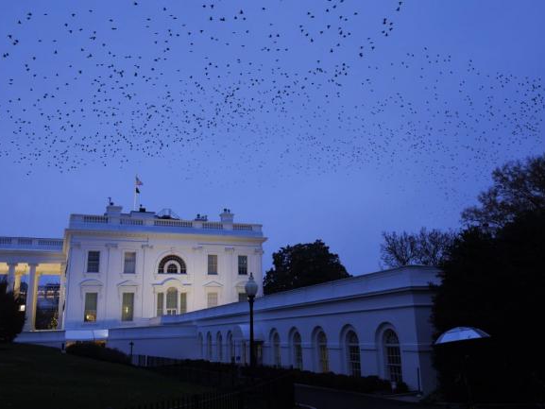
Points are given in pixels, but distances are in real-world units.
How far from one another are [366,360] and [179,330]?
2679 cm

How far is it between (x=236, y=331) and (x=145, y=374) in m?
10.0

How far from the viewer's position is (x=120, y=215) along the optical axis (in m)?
58.5

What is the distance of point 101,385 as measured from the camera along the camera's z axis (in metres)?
19.0

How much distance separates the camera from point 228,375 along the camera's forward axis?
22.4m

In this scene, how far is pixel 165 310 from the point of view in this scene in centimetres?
5660

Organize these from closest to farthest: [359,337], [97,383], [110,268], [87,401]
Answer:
[87,401], [97,383], [359,337], [110,268]

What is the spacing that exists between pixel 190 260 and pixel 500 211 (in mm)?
33430

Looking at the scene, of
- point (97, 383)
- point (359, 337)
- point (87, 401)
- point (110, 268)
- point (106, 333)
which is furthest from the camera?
point (110, 268)

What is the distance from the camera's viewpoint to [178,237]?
5908 cm

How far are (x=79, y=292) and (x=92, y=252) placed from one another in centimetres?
446

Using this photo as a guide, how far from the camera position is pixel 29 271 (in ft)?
206

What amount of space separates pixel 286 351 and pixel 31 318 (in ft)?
140

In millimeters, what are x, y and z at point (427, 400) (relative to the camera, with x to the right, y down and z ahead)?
(5395, 6847, 18055)

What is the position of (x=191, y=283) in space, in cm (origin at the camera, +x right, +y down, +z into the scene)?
(-914, 893, 5800)

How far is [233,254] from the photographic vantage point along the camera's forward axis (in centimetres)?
6080

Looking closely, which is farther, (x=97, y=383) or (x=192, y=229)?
(x=192, y=229)

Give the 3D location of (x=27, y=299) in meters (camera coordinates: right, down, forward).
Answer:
(-29.05, 11.34, 61.05)

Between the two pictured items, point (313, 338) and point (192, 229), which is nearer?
point (313, 338)

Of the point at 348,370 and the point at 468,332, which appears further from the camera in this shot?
the point at 348,370

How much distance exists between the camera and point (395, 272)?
21.4m

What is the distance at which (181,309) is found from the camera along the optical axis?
5737 centimetres

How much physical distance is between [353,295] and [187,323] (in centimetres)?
2863
